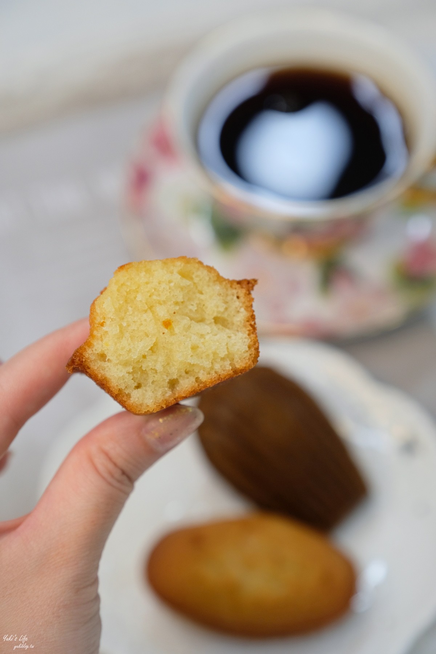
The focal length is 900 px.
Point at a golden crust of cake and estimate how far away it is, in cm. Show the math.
Pixel: (251, 576)
Edge pixels: (148, 566), (354, 586)
Apparent span = √((354 - 148)² + (586 - 566)²) = 207 px
True span ≈ 6.8 cm
Distance = focal length · true span / apparent span = 900 · 6.8 / 207 = 29.6 cm
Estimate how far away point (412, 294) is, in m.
0.336
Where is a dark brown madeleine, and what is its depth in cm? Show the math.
Pixel: (279, 448)
Edge pixels: (210, 388), (349, 511)
Apparent span = √((349 - 210)² + (511 - 388)²) = 186 px
True span ≈ 6.5 cm
Distance = focal length · true span / apparent span = 900 · 6.5 / 186 = 31.5 cm
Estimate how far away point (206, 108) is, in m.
0.333
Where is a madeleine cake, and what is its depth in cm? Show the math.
Pixel: (167, 332)
Edge pixels: (67, 367), (251, 305)
Apparent span = √((251 - 67)² + (367 - 305)²) = 194 px
True span ≈ 4.7 cm
Distance = focal length · true span / apparent span = 900 · 4.7 / 194 = 21.8 cm
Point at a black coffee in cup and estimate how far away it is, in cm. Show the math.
Pixel: (303, 134)
Edge pixels: (199, 130), (405, 138)
Apparent span = √((405 - 199)² + (138 - 130)²) = 206 px
True span ≈ 7.7 cm
Distance = focal length · true span / apparent span = 900 · 7.7 / 206 = 33.6 cm
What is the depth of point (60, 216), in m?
0.375
